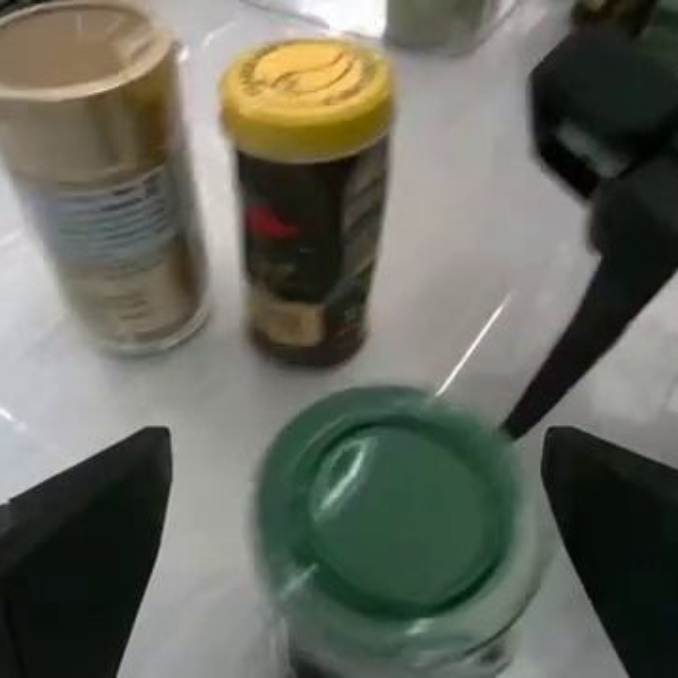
[request] If a reach ended at the yellow-lidded jar at (x=306, y=87) instead of the tan-lidded jar at (x=70, y=64), which way must the arm go to fix it, right or left?
[reply] Left
[request] In a y-up frame laid over the photo, is the y component of the offset vector from the green-lidded spice jar at (x=398, y=526) toward the yellow-lidded jar at (x=306, y=87) negative or positive?
[reply] Positive
[request] With y measured downward from the top of the image, whose center has the lower y number, the green-lidded spice jar at (x=398, y=526) or the yellow-lidded jar at (x=306, y=87)?
[reply] The yellow-lidded jar
[request] If the photo were rotated 180 degrees, would the tan-lidded jar at (x=70, y=64) be to the right or left of the yellow-lidded jar at (x=306, y=87)?
[reply] Right
[request] If the yellow-lidded jar at (x=306, y=87) and the green-lidded spice jar at (x=398, y=526) swapped places, would the yellow-lidded jar at (x=306, y=87) end up farther from the camera than it is now?
[reply] No
[request] Suppose the green-lidded spice jar at (x=398, y=526) and the yellow-lidded jar at (x=306, y=87) traded spots. Would the green-lidded spice jar at (x=398, y=526) then be nearer the camera than the yellow-lidded jar at (x=306, y=87)?
[reply] No
